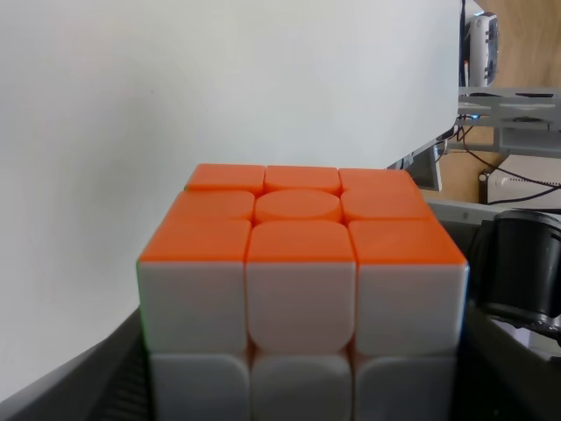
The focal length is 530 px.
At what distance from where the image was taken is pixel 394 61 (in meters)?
0.627

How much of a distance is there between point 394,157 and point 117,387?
2.022ft

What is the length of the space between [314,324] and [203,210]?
0.031 meters

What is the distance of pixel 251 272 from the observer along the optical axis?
84 millimetres

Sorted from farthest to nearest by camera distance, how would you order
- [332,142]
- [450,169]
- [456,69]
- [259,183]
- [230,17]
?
1. [450,169]
2. [456,69]
3. [332,142]
4. [230,17]
5. [259,183]

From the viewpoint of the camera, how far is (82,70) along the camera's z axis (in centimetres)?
32.6

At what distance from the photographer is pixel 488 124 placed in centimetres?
112.7

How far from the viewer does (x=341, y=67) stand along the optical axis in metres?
0.544

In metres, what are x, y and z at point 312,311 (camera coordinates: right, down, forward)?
(0.005, 0.016, 0.087)

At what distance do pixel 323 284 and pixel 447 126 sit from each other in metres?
0.746

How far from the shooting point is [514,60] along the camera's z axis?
115.82 inches

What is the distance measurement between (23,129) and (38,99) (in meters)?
0.019

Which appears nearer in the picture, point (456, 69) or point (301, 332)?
point (301, 332)

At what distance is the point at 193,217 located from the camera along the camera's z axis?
0.099 m

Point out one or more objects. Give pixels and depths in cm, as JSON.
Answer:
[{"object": "cube", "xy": [302, 264], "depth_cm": 8.4}]

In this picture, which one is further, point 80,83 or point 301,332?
point 80,83

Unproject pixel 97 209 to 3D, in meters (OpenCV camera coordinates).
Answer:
(-0.120, -0.002, 0.349)

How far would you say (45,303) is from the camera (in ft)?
1.084
